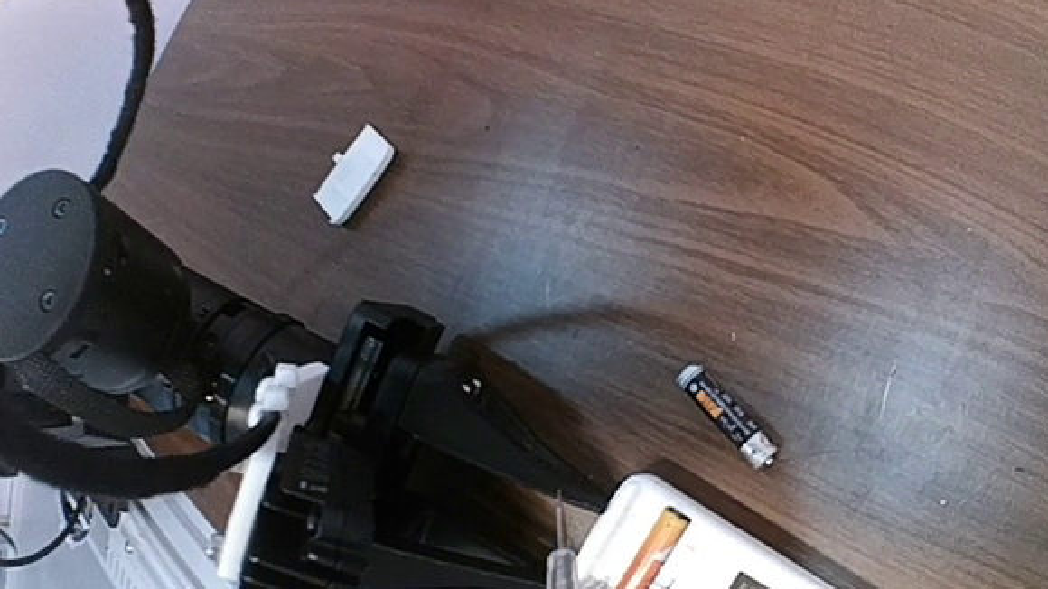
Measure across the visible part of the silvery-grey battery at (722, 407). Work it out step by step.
Real size ≈ 4.4 cm
Edges: (685, 367), (773, 463)
Size in the image = √((773 − 685)² + (463 − 367)²) = 130 px
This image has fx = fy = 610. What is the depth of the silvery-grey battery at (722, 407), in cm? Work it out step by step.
Distance from the camera = focal length × real size / size in the image = 610 × 4.4 / 130 = 20.6 cm
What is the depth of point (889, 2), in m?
0.190
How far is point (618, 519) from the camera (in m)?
0.206
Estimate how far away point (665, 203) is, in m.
0.224
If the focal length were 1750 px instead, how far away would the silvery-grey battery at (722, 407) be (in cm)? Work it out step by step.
Distance from the camera = focal length × real size / size in the image = 1750 × 4.4 / 130 = 59.2 cm
